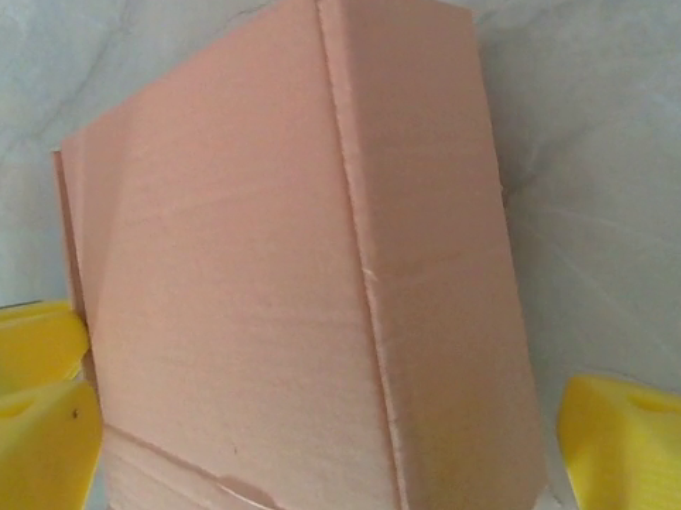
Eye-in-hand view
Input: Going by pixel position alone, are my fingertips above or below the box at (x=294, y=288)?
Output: below
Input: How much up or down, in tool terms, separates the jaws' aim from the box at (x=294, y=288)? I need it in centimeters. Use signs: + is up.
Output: 1.4
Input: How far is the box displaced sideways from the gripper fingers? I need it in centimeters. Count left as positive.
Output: 0.6
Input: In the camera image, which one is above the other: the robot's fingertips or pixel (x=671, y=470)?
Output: the robot's fingertips
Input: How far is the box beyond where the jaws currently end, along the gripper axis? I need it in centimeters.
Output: 1.4
